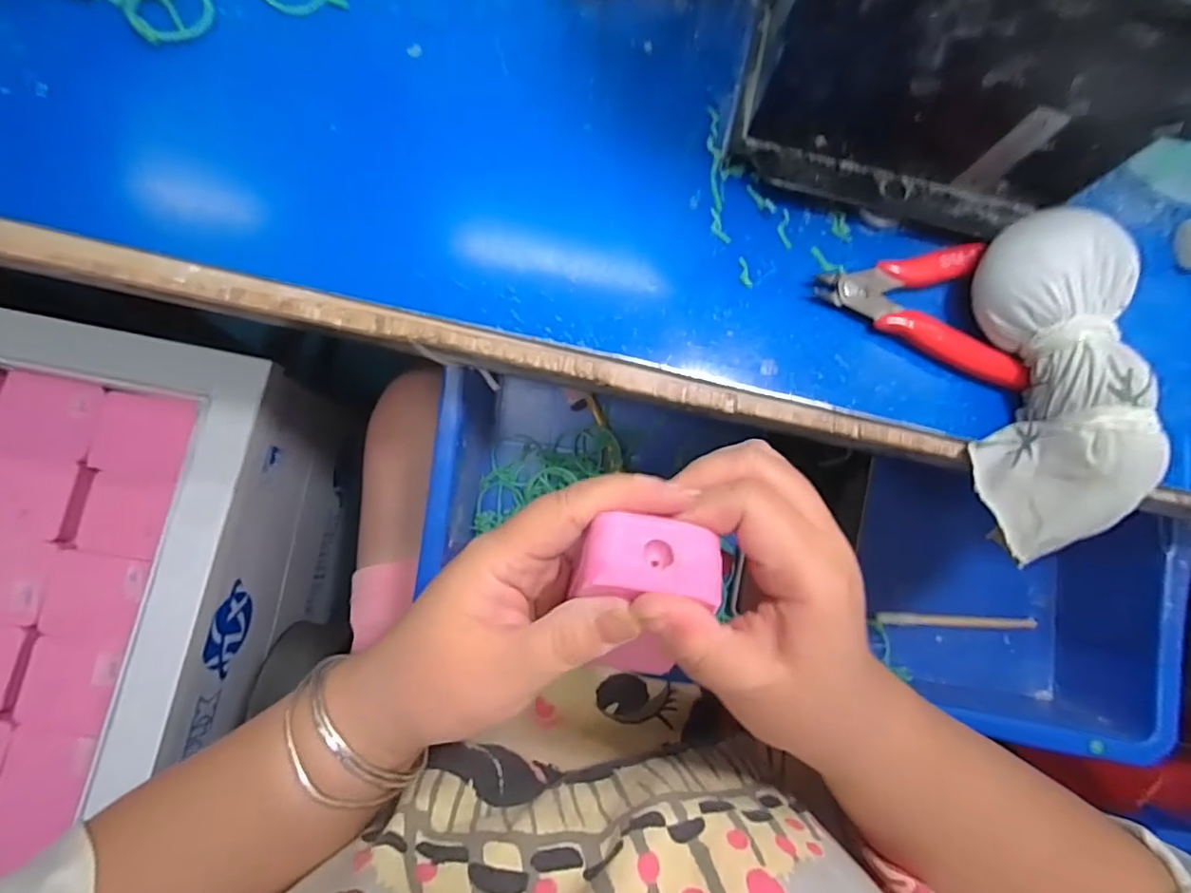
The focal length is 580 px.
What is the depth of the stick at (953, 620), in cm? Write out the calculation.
Edge pixels: (870, 617), (1036, 626)
Real span ≈ 11.4 cm
Span in pixels = √((1036 − 870)² + (626 − 617)²) = 166 px
Distance from the camera = focal length × real span ÷ span in pixels = 580 × 11.4 ÷ 166 = 39.8 cm
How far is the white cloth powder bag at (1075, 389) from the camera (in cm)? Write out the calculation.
Edge pixels: (1032, 213), (1086, 539)
Real span ≈ 14.3 cm
Span in pixels = √((1086 − 1032)² + (539 − 213)²) = 330 px
Distance from the camera = focal length × real span ÷ span in pixels = 580 × 14.3 ÷ 330 = 25.1 cm
